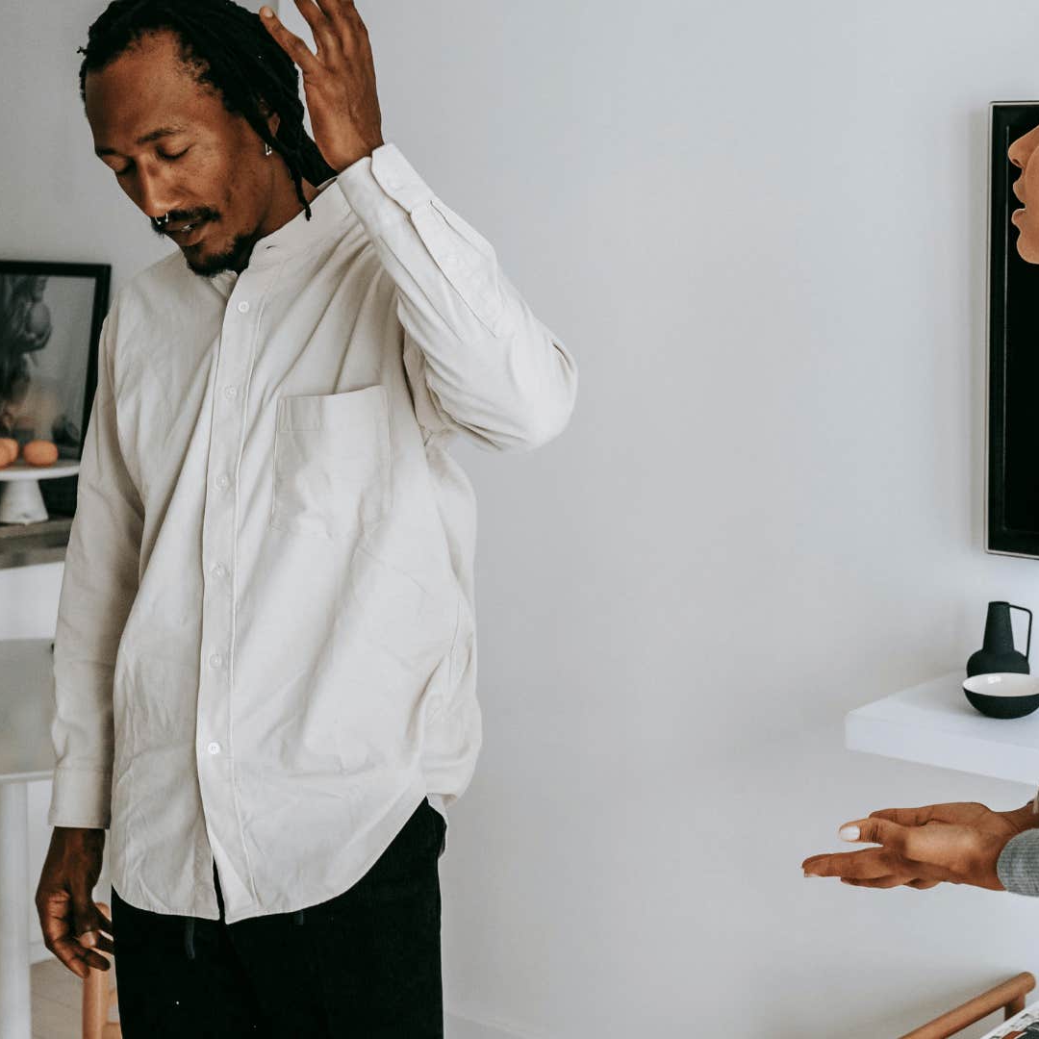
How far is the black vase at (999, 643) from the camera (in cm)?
217.2
